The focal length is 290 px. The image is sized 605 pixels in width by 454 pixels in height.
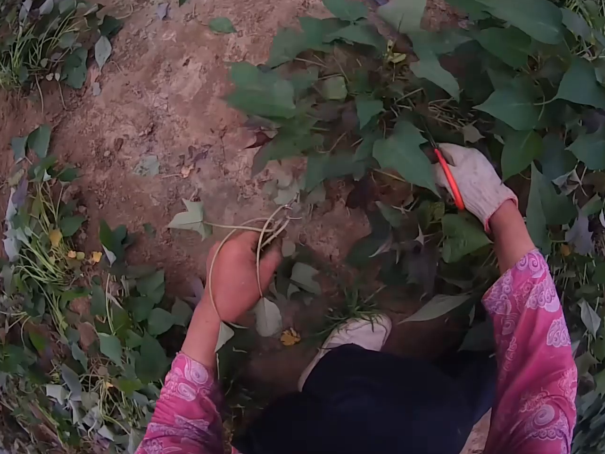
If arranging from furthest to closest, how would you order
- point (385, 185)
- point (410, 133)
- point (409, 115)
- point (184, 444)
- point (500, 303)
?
1. point (385, 185)
2. point (409, 115)
3. point (410, 133)
4. point (500, 303)
5. point (184, 444)

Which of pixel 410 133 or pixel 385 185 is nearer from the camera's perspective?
pixel 410 133

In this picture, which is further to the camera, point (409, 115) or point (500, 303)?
point (409, 115)

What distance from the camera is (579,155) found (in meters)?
0.198

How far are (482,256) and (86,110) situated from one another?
2.585ft

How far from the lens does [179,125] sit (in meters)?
0.486

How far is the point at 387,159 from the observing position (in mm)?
330

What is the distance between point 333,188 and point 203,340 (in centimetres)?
32.7

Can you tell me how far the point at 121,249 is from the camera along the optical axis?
427mm

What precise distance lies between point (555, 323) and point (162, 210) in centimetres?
60.4

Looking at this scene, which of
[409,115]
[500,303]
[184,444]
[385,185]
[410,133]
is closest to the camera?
[184,444]

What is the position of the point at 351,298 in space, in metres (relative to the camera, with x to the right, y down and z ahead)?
(0.090, 0.132, 0.522)

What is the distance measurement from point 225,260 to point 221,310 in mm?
54

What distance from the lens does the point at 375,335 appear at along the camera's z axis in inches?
19.79

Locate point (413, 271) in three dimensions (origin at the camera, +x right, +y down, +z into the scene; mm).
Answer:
(144, 57, 356)

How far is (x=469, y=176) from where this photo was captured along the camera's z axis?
0.987 feet

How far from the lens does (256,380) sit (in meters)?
0.527

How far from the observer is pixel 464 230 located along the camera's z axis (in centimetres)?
30.3

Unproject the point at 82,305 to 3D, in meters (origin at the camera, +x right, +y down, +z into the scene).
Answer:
(-0.462, 0.159, 0.462)

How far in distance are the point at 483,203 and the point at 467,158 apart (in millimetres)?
65

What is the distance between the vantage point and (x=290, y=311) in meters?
0.526

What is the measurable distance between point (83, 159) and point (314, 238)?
49.8 cm
